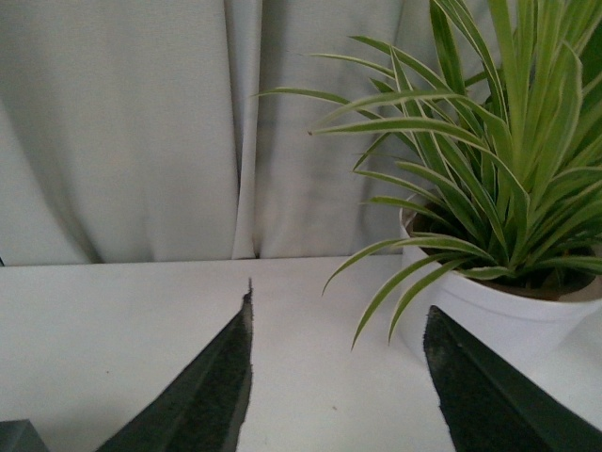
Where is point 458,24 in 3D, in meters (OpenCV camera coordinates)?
(0.116, -0.153, 0.274)

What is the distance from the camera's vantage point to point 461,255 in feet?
0.990

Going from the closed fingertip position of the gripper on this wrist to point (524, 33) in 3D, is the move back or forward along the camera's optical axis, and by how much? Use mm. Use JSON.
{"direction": "forward", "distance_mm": 116}

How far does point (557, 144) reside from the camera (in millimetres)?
199

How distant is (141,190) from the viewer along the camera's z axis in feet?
1.378

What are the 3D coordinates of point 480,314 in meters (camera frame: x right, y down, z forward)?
(0.137, 0.065, 0.286)

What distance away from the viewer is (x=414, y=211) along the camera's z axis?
0.347 meters

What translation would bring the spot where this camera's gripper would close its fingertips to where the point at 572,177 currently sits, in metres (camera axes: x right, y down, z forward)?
(0.157, -0.055, 0.126)

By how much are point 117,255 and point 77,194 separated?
100mm

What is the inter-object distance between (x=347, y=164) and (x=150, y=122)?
0.695 feet

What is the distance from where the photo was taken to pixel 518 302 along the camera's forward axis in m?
0.260

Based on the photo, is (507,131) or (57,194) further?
(57,194)

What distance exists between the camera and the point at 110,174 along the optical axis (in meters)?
0.406

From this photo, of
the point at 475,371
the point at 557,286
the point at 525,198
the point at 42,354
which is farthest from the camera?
the point at 42,354

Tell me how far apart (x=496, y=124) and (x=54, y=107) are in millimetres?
383

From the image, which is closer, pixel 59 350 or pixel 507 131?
pixel 507 131

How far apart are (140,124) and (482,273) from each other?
1.108 ft

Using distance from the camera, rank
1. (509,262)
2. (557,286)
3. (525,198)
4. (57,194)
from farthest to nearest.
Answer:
(57,194), (509,262), (557,286), (525,198)

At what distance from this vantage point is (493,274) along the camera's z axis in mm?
281

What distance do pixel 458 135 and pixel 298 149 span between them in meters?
0.233

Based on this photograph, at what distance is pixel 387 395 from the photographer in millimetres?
338

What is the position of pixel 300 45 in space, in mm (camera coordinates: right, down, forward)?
(-1, -165, 333)

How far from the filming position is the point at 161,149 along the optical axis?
1.267ft

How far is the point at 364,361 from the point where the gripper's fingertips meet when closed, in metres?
0.296

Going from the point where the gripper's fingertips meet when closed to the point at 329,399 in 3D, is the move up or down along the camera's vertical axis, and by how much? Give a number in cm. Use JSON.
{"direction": "down", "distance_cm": 12.9}

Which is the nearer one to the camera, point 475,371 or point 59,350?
point 475,371

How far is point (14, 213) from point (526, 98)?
499mm
